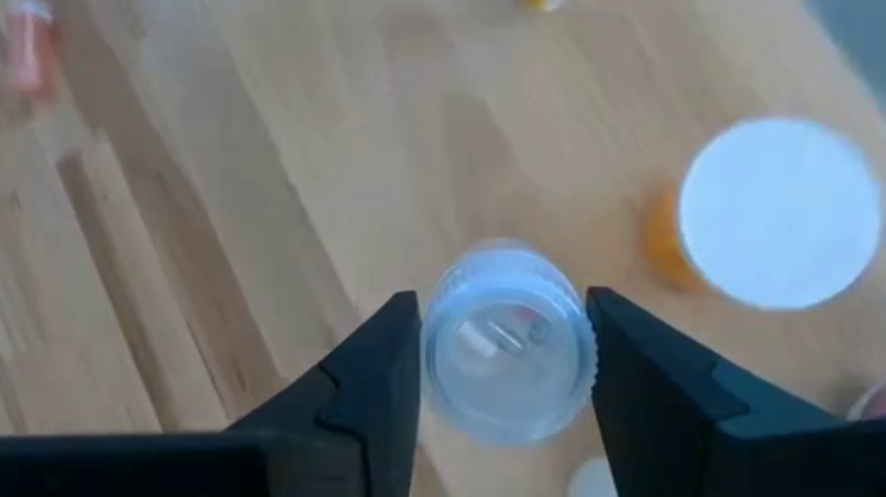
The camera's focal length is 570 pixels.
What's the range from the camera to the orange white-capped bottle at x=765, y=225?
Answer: 5.3 inches
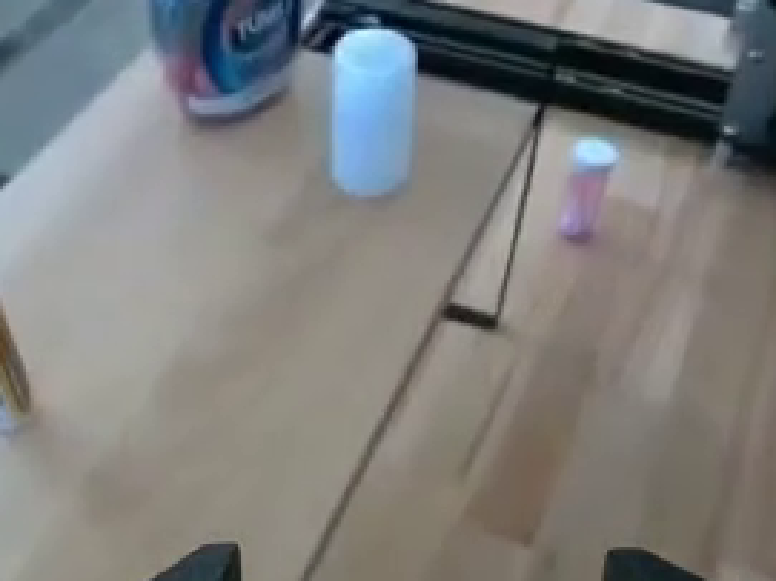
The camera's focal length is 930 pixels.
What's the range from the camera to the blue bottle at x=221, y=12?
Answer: 15.2 inches
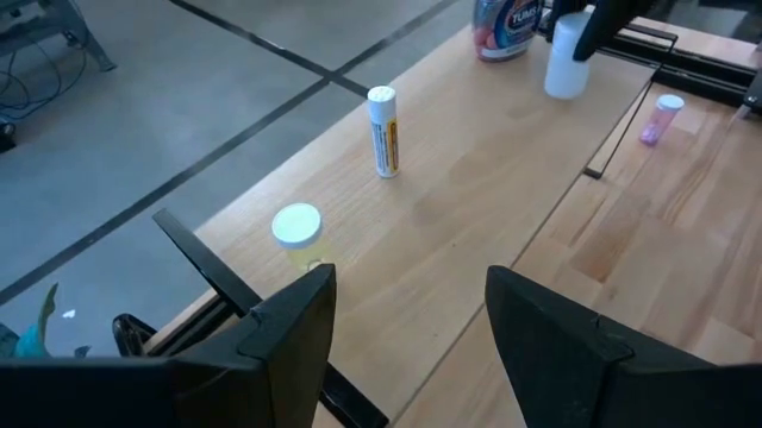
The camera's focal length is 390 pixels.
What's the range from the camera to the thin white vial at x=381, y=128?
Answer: 10.4 inches
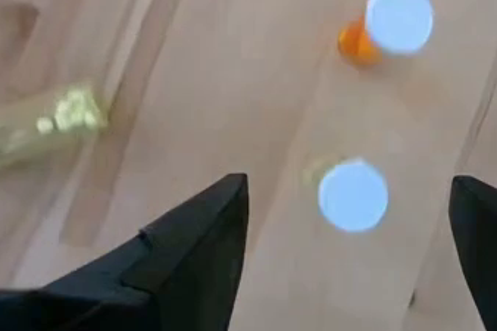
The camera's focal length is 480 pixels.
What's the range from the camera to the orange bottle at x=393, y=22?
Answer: 7.4 inches
